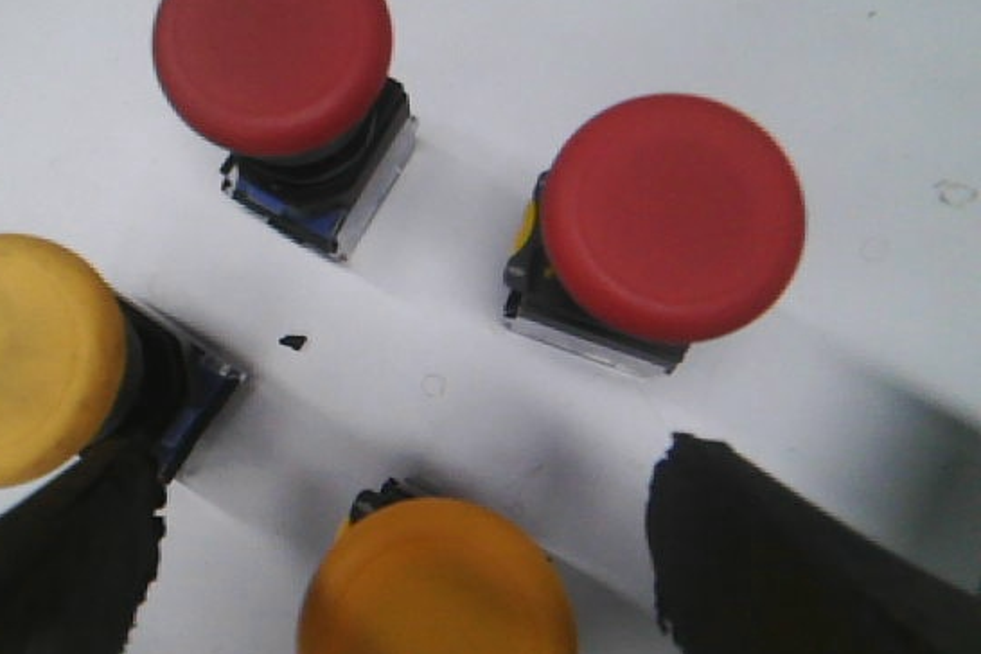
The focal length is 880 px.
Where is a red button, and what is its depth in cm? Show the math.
Pixel: (671, 200)
Endpoints: (541, 219), (804, 219)
Span in pixels = 804 - 541 = 263 px
Physical span ≈ 3.8 cm
Depth = focal length · physical span / span in pixels = 880 · 3.8 / 263 = 12.7 cm
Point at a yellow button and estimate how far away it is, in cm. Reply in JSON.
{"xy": [0, 342], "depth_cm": 13.0}
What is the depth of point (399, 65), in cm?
21.6
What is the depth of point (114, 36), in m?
0.221
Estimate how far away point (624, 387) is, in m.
0.199
